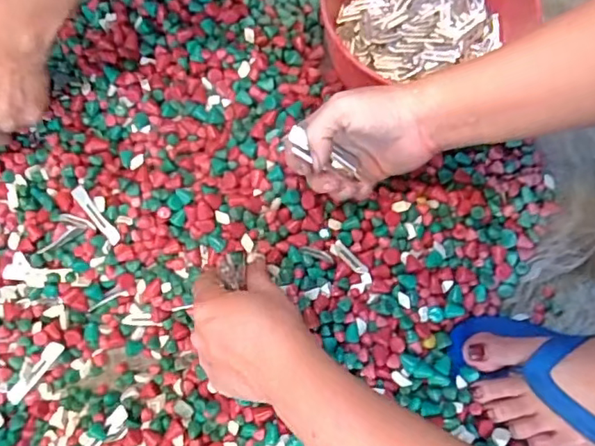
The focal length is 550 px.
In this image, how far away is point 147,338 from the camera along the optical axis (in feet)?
1.580

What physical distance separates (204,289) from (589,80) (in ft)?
0.938

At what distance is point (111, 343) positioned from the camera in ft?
1.569

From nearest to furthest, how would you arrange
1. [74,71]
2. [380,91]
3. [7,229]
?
[380,91]
[7,229]
[74,71]

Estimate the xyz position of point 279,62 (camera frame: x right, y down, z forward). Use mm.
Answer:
(-17, -156, 534)

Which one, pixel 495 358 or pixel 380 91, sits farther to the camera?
pixel 495 358

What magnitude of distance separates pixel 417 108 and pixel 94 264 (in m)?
0.302

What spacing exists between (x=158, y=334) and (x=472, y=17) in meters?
0.426

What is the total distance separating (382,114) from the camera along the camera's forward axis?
381mm

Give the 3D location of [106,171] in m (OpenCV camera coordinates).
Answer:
(-0.175, -0.047, 0.498)

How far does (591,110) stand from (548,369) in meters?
0.208

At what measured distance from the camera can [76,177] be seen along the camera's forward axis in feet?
1.619

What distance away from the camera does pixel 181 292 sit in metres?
0.485

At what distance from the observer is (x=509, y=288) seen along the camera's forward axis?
488 millimetres

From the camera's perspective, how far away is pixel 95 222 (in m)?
0.479

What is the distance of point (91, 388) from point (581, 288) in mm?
448

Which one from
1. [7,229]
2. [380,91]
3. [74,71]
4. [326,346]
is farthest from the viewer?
[74,71]

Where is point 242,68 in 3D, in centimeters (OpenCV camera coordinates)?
(-5.2, -14.5, 51.2)

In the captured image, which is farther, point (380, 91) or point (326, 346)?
point (326, 346)

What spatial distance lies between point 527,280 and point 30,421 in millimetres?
449

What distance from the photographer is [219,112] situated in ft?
1.681

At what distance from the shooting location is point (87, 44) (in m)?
0.543

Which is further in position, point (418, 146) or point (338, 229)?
point (338, 229)
